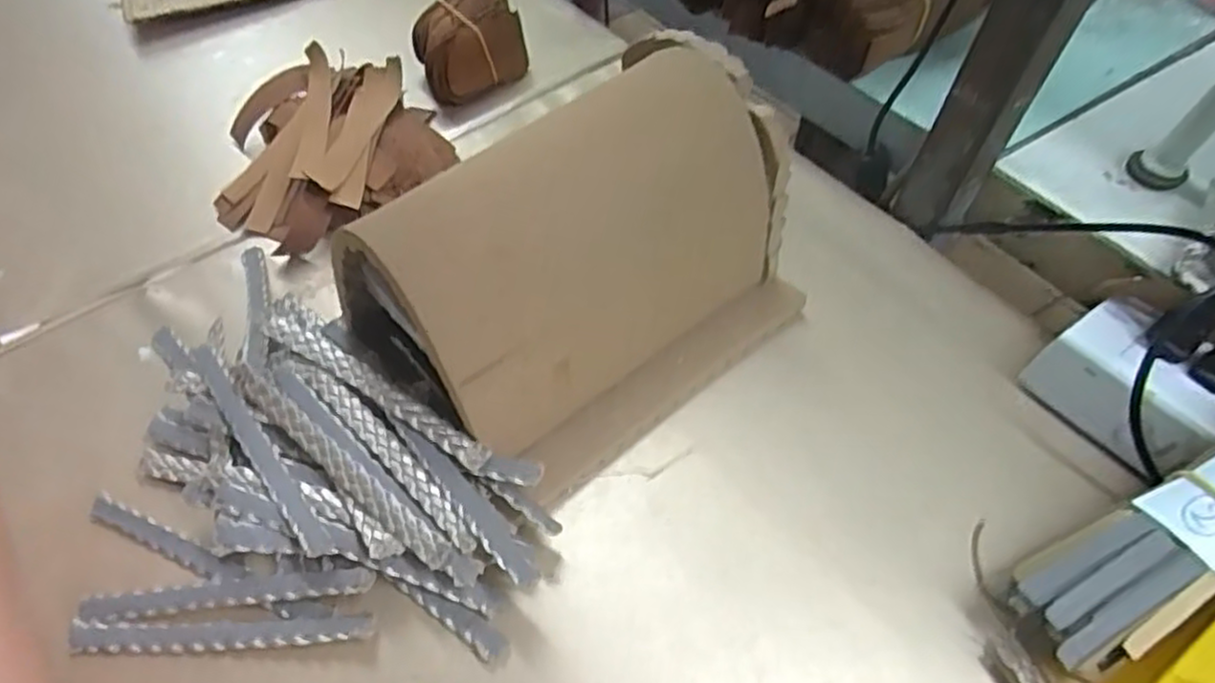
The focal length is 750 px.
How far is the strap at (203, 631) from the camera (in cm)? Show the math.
Edge pixels: (68, 639), (374, 631)
Physical size ≈ 13.5 cm
Apparent size = √((374 - 68)² + (639 - 631)²) = 306 px
Distance = focal length · physical size / apparent size = 750 · 13.5 / 306 = 33.1 cm
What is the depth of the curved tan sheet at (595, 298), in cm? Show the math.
Edge pixels: (391, 377), (774, 116)
Physical size ≈ 22.0 cm
Apparent size = √((774 - 391)² + (377 - 116)²) = 463 px
Distance = focal length · physical size / apparent size = 750 · 22.0 / 463 = 35.6 cm
